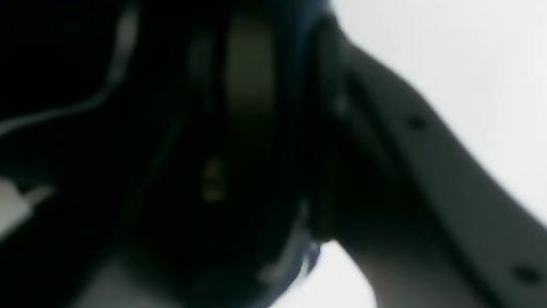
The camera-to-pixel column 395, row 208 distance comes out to three inches.
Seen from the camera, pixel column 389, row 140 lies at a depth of three inches.
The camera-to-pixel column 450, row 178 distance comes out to three inches.
